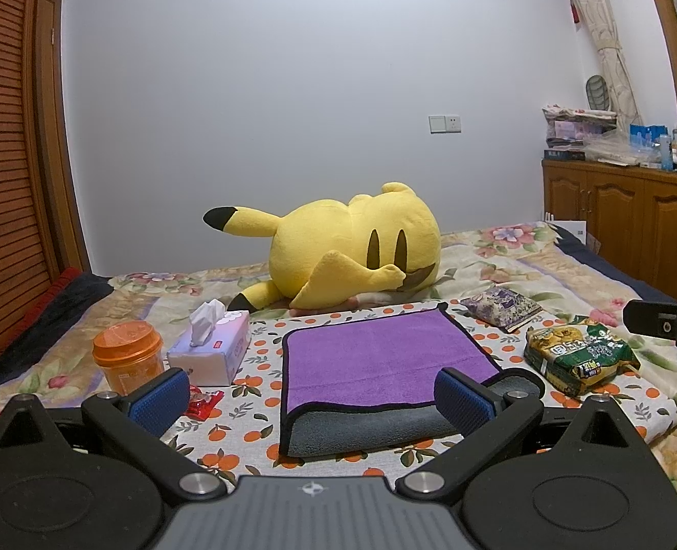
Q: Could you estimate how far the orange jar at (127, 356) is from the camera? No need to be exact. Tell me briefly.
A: Estimated at 34 cm.
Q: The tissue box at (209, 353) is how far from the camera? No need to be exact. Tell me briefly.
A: It's 49 cm away.
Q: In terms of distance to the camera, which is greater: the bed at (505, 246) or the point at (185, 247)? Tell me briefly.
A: That's the point at (185, 247).
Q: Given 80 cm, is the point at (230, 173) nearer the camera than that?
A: no
